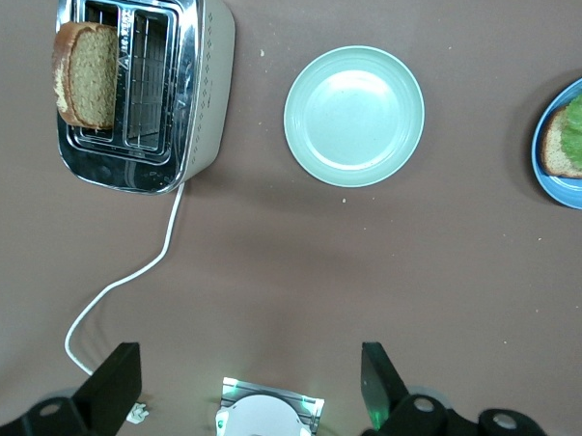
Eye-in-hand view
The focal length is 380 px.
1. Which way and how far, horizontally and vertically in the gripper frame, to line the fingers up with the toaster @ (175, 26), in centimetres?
9.1 centimetres left, 22.5 centimetres up
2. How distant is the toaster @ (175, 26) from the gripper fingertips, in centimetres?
approximately 33.2 centimetres
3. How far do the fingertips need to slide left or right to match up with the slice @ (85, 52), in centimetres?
17.7 centimetres left
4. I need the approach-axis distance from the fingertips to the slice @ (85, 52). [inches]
approximately 8.5 inches
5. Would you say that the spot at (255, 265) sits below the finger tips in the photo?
no
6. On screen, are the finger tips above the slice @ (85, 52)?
no
